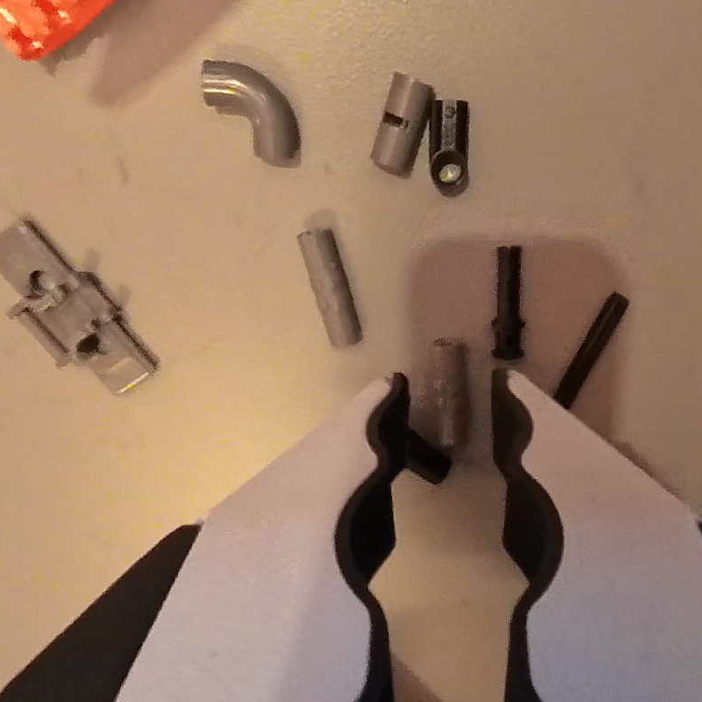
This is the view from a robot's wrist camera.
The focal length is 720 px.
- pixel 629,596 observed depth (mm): 76
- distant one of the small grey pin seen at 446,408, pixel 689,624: small grey pin seen at 446,408
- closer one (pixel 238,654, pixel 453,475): pixel 238,654
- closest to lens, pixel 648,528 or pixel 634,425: pixel 648,528
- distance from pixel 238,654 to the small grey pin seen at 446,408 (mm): 100
